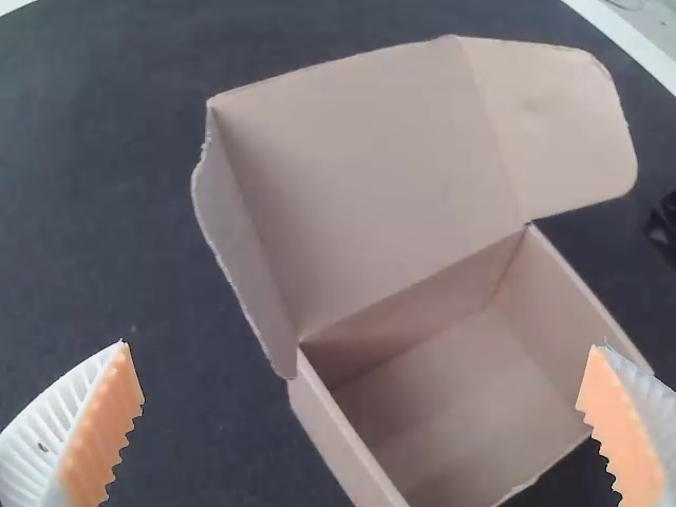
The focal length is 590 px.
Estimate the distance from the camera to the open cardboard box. 11.9 inches.
